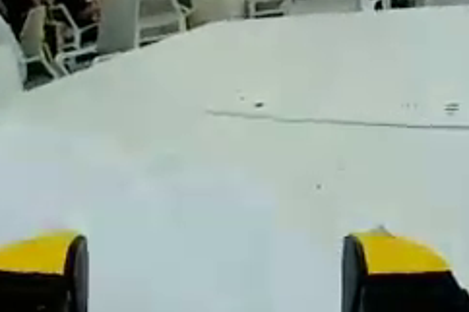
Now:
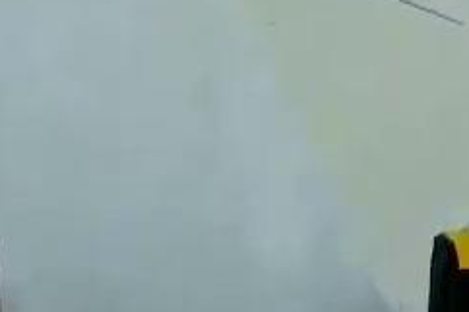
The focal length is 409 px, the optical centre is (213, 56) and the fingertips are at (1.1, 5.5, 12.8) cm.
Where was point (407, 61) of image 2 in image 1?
[448, 187]
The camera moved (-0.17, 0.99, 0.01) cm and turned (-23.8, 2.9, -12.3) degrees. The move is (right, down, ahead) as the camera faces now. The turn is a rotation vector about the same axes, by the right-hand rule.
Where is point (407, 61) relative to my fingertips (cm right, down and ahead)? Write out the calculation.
Match in image 1: (448, 187)
Lens distortion: too large to triangulate
Depth: about 24.4 cm
Right of the camera: about 12.6 cm
Down from the camera: about 0.3 cm
Offset = (right, down, depth) - fingertips = (12.6, 0.3, 24.4) - (1.1, 5.5, 12.8) = (11.5, -5.2, 11.6) cm
Would the fingertips close on that exact spot? no
